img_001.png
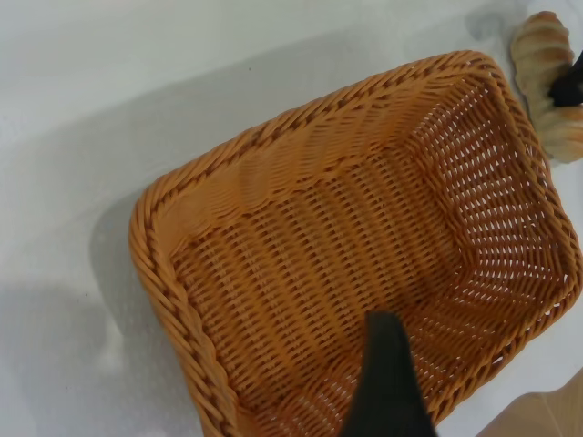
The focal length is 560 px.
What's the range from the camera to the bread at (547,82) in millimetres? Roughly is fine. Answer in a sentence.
Along the camera's viewing axis, the bread at (547,82) is 505 mm out.
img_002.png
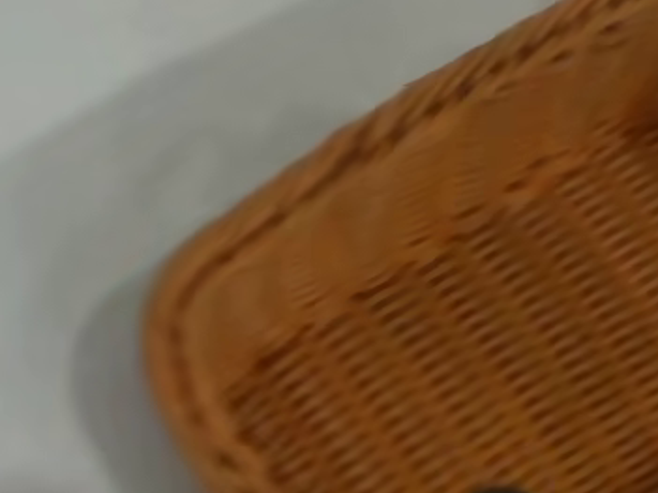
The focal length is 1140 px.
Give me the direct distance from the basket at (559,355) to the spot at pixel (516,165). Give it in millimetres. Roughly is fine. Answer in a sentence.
Measured in 3D, the distance from the basket at (559,355) to the spot at pixel (516,165) is 70 mm.
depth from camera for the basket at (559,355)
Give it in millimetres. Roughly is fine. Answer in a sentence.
The image puts the basket at (559,355) at a depth of 416 mm.
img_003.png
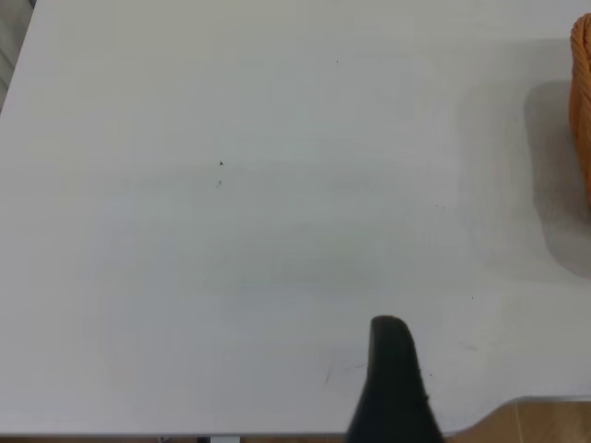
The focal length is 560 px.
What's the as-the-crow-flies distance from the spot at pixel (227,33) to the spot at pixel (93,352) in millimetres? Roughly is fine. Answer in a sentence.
Taking depth into account, the spot at pixel (227,33) and the spot at pixel (93,352) are 339 mm apart.
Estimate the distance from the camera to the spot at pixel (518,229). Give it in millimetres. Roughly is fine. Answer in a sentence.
The range from the camera to the spot at pixel (518,229) is 474 mm.
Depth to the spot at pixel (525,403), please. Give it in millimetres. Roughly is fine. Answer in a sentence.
The estimated depth of the spot at pixel (525,403) from the camera is 431 mm.
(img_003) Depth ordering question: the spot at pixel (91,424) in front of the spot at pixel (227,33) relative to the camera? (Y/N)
Y
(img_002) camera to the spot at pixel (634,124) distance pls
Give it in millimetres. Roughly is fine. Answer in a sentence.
Along the camera's viewing axis, the spot at pixel (634,124) is 449 mm out.
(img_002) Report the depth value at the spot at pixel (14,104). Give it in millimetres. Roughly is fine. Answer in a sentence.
Seen from the camera, the spot at pixel (14,104) lies at a depth of 393 mm.
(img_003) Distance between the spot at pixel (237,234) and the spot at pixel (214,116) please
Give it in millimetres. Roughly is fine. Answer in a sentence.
As the crow flies, the spot at pixel (237,234) to the spot at pixel (214,116) is 128 mm.
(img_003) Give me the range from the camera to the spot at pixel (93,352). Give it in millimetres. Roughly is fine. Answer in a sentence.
Measured from the camera, the spot at pixel (93,352) is 434 mm away.
